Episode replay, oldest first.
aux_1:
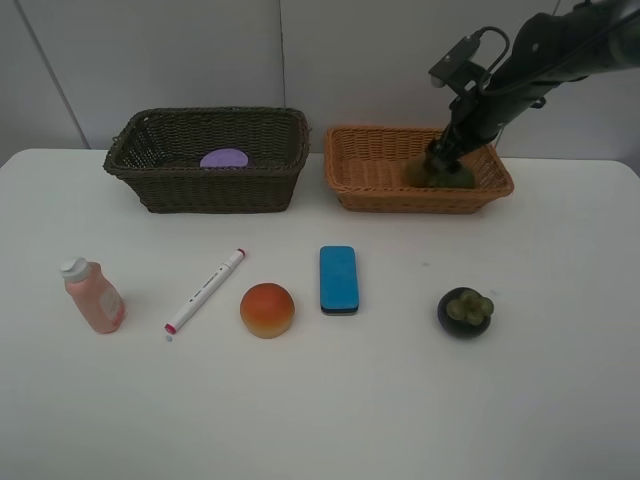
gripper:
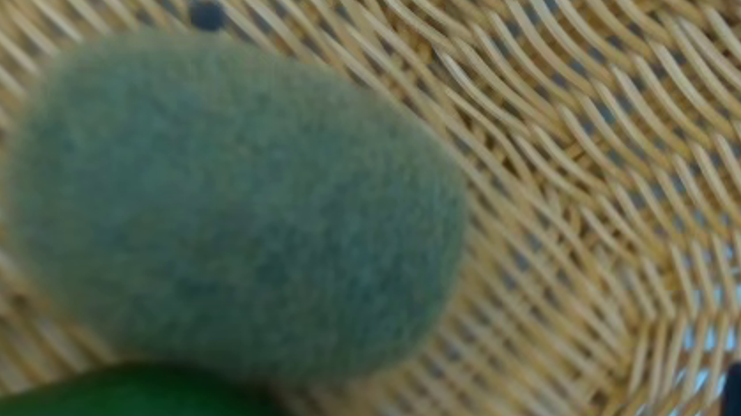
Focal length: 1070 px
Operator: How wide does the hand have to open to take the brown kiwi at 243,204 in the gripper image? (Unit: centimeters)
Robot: 5.1
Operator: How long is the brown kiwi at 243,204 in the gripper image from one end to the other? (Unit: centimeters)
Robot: 7.2
